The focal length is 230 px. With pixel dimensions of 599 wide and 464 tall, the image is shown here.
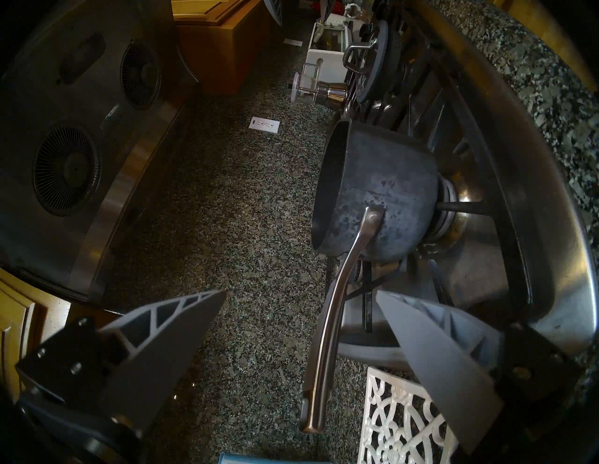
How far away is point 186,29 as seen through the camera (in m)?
0.668

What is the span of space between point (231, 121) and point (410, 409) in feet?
3.181

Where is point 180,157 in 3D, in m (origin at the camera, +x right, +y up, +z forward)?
(-0.407, 0.261, 0.742)

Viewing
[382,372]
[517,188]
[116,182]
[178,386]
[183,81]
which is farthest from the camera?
[183,81]

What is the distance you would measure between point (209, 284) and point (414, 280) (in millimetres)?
505

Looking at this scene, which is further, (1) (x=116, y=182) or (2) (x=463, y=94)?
(1) (x=116, y=182)

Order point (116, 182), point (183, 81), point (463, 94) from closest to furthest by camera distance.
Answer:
point (463, 94), point (116, 182), point (183, 81)

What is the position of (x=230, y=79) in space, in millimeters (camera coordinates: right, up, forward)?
(-277, 628, 857)

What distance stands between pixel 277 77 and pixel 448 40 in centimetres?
99.1

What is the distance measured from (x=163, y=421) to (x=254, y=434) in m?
0.217

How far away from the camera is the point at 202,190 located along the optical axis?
0.701 meters

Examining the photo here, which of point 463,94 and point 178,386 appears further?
point 178,386

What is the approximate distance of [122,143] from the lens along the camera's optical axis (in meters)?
0.582

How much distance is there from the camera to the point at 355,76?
65.6 cm

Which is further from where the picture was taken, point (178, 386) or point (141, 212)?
point (141, 212)

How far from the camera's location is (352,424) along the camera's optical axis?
1.097 feet

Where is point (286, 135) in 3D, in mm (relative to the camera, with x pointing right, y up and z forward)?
(-45, 378, 861)

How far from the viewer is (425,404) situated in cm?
17.2

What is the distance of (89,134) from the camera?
46.3 cm

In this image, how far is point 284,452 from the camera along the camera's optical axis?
44.4cm

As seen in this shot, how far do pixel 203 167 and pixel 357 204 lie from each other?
0.696 m

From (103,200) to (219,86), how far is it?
0.658 metres

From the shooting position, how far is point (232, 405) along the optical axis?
1.564 feet
